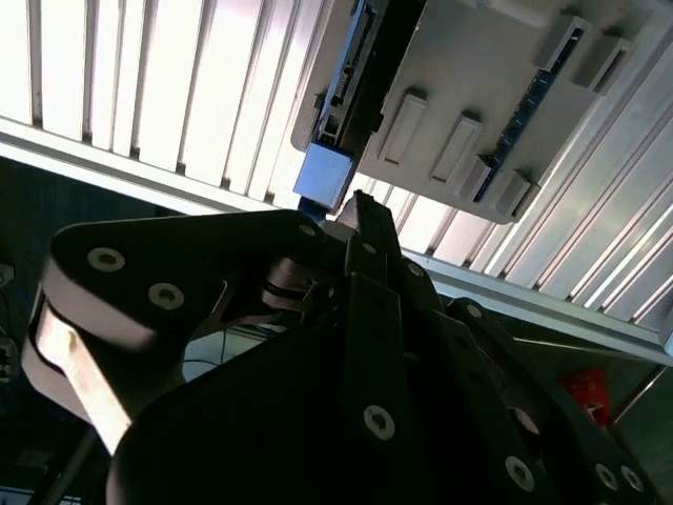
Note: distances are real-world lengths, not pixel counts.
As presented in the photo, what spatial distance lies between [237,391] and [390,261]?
0.07 metres

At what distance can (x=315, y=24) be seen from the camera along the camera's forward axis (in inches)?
11.78

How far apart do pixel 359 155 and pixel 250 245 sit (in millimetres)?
103

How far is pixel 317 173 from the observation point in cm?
19.1

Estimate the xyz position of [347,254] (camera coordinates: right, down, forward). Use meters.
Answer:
(0.003, 0.001, 0.119)

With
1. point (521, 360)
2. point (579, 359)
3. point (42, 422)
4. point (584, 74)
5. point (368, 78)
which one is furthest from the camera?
point (42, 422)

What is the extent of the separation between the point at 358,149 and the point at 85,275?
13.7 centimetres

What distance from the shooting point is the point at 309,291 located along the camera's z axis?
0.12 m

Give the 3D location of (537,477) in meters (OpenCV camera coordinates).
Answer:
(0.034, 0.039, 0.070)

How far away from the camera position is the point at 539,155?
0.34 meters

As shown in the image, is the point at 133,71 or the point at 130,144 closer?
the point at 133,71

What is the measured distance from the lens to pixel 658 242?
385mm

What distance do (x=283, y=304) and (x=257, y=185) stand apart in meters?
0.27

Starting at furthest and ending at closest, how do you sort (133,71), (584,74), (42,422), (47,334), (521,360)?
(42,422)
(133,71)
(584,74)
(521,360)
(47,334)

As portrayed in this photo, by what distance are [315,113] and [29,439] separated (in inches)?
81.88

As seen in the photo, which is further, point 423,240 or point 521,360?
point 423,240

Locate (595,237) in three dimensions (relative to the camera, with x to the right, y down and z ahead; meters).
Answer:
(0.242, -0.011, 0.383)

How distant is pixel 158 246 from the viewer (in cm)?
8.7

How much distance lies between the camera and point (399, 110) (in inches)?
12.37

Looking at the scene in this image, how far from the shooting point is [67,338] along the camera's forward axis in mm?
76

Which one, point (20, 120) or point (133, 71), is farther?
point (20, 120)

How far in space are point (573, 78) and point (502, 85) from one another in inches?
2.03

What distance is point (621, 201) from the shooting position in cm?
36.3
